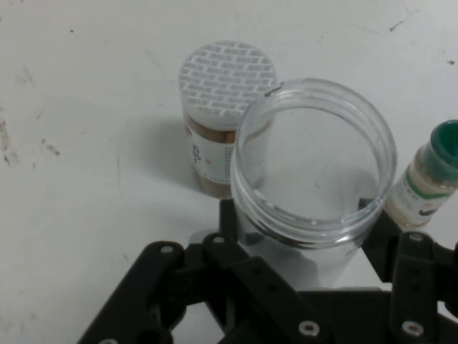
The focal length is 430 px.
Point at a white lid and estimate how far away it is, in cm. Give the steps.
Position in the image: (225, 74)
Endpoints: (191, 116), (252, 46)
Size in pixels = √((252 - 191)² + (116 - 46)²) = 93 px
Real size ≈ 6.5 cm
Depth = focal length · real size / size in pixels = 430 · 6.5 / 93 = 30.1 cm
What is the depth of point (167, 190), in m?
0.373
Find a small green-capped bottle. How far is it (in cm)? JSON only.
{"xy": [428, 182], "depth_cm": 29.6}
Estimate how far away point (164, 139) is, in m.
0.398
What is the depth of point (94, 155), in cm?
39.1
